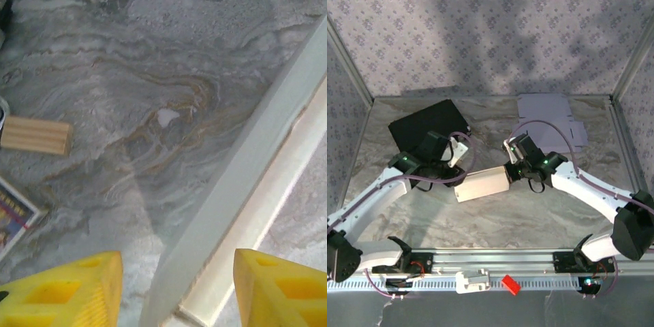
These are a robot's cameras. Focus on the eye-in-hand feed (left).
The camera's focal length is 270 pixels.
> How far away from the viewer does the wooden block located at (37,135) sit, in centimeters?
25.0 cm
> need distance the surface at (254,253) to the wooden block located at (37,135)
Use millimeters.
228 mm
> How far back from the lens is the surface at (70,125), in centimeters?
25.3 cm
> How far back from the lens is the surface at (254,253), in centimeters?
8.3 cm
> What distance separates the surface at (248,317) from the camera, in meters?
0.074 m
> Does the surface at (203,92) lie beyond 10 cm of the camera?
yes
